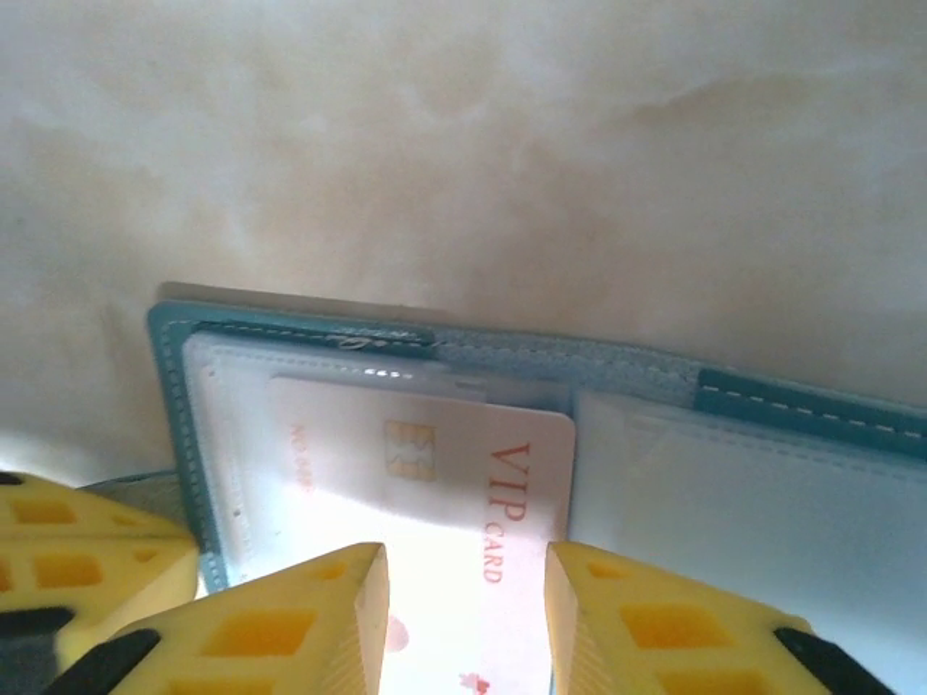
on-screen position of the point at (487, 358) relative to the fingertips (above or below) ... Above.
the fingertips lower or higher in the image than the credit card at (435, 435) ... Lower.
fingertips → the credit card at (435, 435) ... 23 mm.
